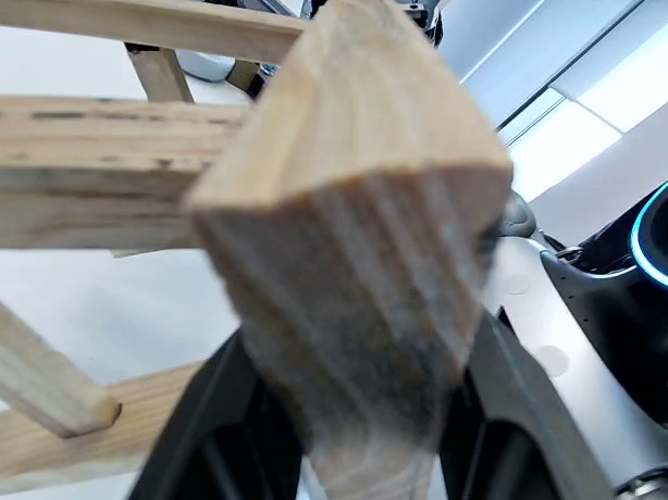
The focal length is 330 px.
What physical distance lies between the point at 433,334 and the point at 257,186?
36 mm

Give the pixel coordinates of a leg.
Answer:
(37, 385)

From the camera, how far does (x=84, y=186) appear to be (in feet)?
0.166

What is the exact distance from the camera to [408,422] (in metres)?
0.060

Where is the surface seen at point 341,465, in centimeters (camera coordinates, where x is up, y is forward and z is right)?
(-4.4, 6.6, 0.1)

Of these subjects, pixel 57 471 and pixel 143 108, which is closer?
pixel 143 108

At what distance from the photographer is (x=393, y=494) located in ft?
0.233

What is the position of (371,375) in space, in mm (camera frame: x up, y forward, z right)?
(-22, 56, 7)

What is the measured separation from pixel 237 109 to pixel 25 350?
0.256 feet

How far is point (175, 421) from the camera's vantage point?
0.056 metres

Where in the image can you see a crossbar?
(101, 19)

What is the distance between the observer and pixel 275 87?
0.216 feet

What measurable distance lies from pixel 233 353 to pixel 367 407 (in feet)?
0.088

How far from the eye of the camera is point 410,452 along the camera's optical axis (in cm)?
6.4

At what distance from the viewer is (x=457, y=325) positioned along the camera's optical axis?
0.054 metres

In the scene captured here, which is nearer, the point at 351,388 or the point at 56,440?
the point at 351,388

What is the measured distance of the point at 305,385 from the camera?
0.057 m

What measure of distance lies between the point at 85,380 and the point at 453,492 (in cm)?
10.4
